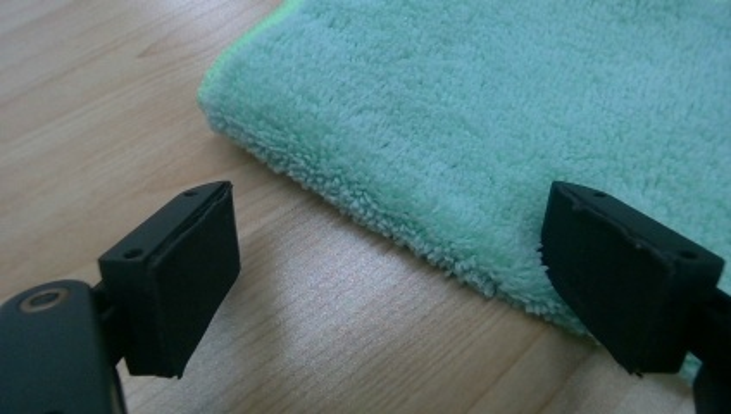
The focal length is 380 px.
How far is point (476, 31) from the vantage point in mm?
121

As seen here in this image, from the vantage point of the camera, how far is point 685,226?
0.310ft

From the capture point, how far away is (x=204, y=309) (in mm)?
77

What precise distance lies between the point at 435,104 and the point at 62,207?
118 mm

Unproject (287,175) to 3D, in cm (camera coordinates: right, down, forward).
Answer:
(-2.4, -1.0, 11.3)

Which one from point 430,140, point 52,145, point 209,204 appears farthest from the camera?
point 52,145

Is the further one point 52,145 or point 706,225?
point 52,145

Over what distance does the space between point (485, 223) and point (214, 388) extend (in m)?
0.080

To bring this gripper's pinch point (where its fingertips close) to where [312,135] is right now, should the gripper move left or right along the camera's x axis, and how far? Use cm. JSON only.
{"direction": "left", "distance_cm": 2.4}

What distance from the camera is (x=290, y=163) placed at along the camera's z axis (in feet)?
0.335

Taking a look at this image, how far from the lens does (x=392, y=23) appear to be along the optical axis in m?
0.118

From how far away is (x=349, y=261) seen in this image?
10.5cm

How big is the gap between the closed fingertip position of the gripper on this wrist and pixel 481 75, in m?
0.049

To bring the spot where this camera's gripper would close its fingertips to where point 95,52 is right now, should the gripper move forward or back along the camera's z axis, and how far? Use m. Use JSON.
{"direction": "forward", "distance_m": 0.030}

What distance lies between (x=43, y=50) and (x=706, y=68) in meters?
0.232

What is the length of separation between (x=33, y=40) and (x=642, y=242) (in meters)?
0.208

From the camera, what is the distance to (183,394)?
0.303ft

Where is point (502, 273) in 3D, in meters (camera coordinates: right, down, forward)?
(0.033, 0.016, 0.090)

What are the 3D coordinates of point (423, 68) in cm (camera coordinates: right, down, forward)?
(1.7, -4.2, 11.2)

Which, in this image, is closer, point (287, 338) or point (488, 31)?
point (287, 338)

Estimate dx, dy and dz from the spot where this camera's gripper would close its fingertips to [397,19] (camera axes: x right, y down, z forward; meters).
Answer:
(0.000, -0.062, 0.007)

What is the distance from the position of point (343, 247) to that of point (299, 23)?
67mm

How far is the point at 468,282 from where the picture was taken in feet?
0.315

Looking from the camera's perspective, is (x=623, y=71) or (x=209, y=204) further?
(x=623, y=71)

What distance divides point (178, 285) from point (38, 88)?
122 millimetres

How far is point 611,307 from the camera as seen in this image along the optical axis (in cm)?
7.2

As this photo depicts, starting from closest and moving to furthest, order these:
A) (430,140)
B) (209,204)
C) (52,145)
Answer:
(209,204) < (430,140) < (52,145)
